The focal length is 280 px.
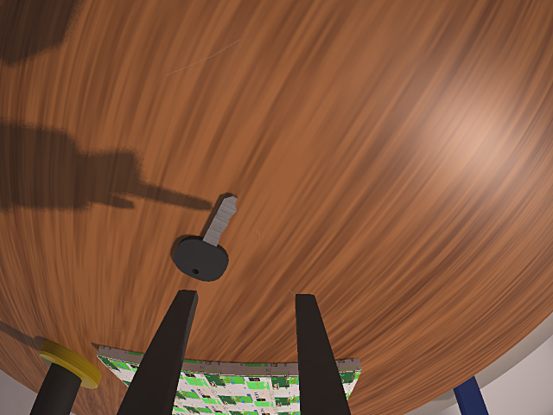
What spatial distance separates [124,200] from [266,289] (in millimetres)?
91

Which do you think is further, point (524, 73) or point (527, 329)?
point (527, 329)

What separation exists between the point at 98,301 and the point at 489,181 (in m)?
0.266

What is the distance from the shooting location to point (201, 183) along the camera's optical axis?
0.118m

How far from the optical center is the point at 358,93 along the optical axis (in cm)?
9.7

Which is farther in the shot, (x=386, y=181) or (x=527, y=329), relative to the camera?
(x=527, y=329)

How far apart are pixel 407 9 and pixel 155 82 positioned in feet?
0.337

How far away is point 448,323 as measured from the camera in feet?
0.593

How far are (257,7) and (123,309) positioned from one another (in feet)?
0.664

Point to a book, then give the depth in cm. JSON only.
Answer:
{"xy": [231, 384], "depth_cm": 20.4}

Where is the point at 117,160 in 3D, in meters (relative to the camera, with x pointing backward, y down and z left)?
(-0.112, -0.022, 0.074)

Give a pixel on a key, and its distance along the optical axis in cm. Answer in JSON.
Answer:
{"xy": [206, 247], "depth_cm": 13.3}

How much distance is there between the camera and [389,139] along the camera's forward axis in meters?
0.106

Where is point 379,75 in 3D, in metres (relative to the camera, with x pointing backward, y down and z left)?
(-0.093, -0.051, -0.040)

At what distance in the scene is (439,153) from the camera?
0.355ft

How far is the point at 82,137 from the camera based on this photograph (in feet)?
0.344

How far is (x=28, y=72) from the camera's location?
0.084m

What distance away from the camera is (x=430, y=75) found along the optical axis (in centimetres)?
9.1

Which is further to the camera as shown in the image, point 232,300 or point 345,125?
point 232,300
